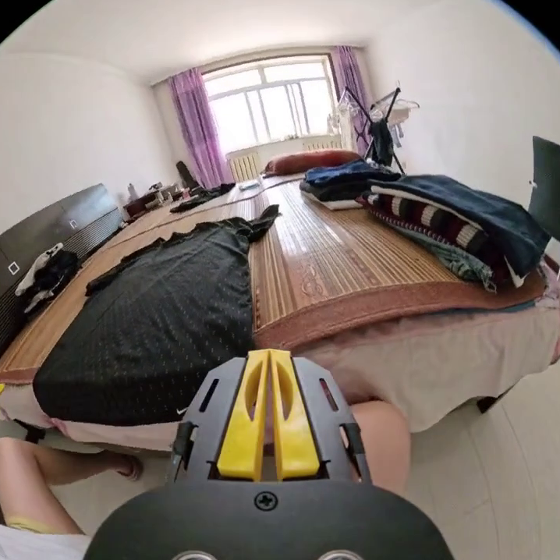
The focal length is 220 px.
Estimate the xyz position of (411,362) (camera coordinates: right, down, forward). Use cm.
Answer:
(21.3, 12.2, 29.8)

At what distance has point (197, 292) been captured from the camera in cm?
48.8

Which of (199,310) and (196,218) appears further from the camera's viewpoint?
(196,218)

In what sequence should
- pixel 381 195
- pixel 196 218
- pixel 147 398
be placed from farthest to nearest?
pixel 196 218 → pixel 381 195 → pixel 147 398

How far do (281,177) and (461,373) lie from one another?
5.016 ft

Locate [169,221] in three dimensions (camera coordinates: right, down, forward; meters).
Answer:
(-0.684, -0.389, 1.280)

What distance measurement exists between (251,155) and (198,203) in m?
3.48

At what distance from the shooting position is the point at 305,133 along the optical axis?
4.14 metres

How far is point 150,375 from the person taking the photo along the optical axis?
0.31 metres

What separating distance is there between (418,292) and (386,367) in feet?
0.44

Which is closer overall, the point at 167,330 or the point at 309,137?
the point at 167,330

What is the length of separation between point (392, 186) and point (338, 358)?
0.48 meters

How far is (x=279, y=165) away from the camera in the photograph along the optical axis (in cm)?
164.1

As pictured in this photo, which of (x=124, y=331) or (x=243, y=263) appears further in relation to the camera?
(x=243, y=263)

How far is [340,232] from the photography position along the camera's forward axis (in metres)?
0.58

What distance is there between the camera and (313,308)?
352 millimetres

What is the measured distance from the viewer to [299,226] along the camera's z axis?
671 mm

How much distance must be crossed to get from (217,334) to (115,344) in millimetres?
259

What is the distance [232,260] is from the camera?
599 millimetres

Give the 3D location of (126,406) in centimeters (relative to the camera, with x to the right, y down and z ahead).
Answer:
(-28.1, 21.5, 29.1)

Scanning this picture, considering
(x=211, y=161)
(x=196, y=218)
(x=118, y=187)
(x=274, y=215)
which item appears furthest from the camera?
(x=211, y=161)

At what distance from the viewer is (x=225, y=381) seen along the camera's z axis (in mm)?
81

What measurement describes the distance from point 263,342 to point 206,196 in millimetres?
1629
